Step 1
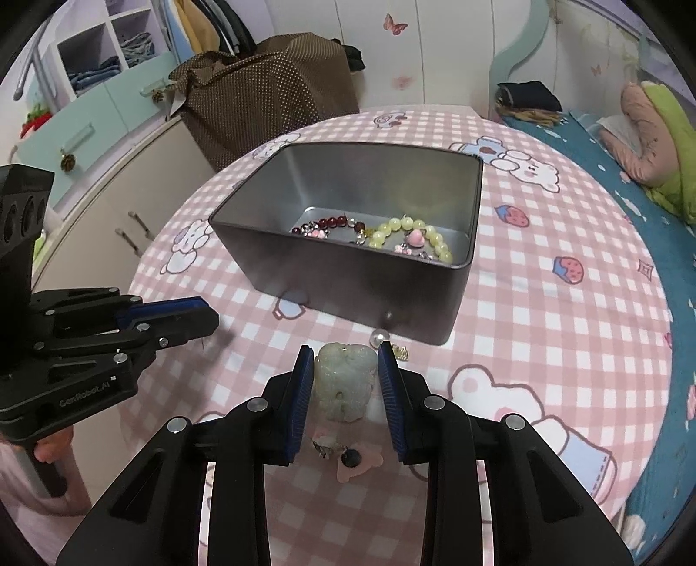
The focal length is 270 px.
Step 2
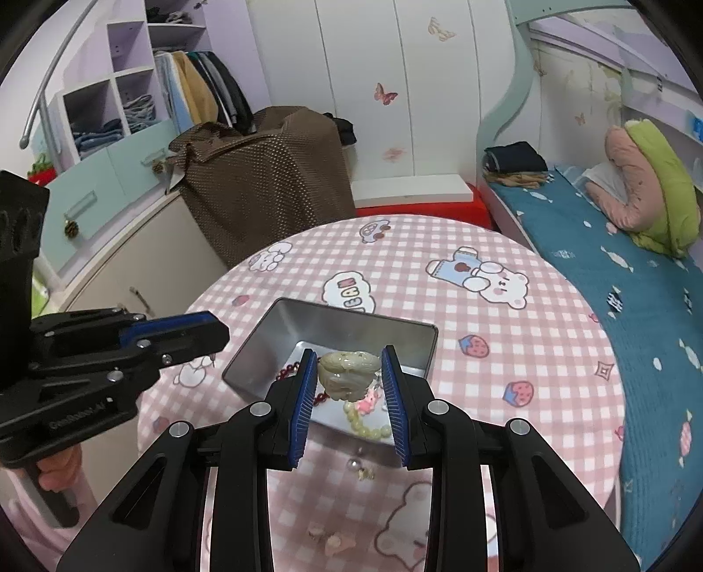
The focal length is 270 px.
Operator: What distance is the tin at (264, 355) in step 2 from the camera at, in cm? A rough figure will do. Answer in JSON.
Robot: {"estimate_cm": 24}
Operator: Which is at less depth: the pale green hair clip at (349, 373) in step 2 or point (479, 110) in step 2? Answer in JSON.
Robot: {"estimate": "pale green hair clip at (349, 373) in step 2"}
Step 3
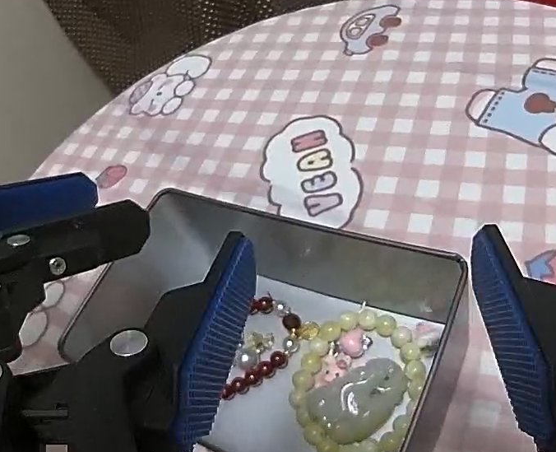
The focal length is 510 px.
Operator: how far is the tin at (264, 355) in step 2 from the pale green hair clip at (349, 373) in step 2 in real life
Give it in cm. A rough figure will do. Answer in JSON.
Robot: {"estimate_cm": 14}
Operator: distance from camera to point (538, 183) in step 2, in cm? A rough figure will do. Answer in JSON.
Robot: {"estimate_cm": 106}
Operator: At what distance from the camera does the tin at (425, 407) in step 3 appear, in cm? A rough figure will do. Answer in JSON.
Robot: {"estimate_cm": 15}
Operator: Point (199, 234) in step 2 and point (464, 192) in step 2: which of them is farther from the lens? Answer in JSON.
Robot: {"estimate": "point (464, 192) in step 2"}
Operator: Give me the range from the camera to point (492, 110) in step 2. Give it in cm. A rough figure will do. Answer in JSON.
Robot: {"estimate_cm": 108}
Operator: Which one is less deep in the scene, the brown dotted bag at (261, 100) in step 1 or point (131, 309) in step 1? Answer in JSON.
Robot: {"estimate": "point (131, 309) in step 1"}
